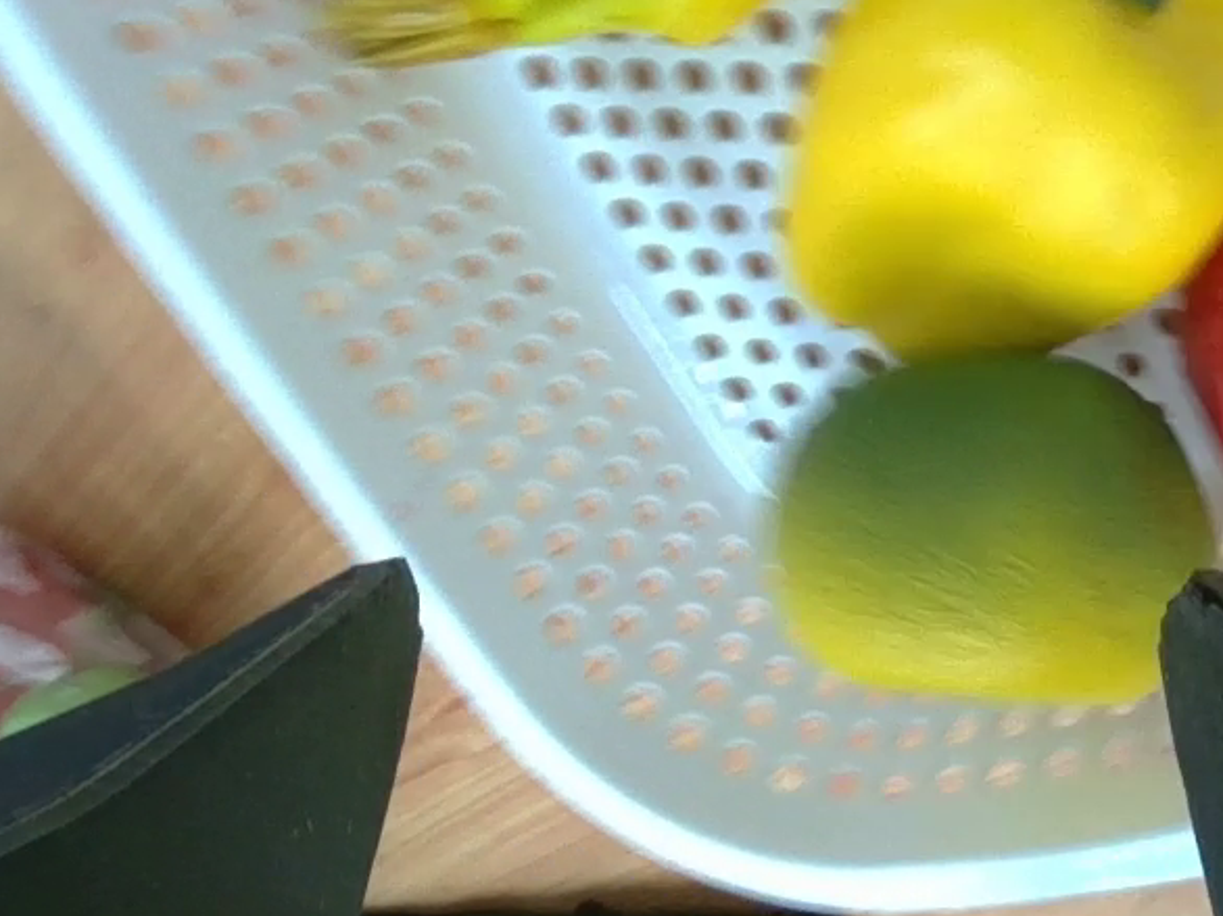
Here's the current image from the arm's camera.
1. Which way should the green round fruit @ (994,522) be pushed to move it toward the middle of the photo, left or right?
left
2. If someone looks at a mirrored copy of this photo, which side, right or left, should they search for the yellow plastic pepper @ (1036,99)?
left
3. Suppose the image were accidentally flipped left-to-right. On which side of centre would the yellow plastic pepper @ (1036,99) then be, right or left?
left
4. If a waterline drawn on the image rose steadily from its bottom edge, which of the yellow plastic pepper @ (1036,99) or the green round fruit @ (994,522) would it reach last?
the yellow plastic pepper
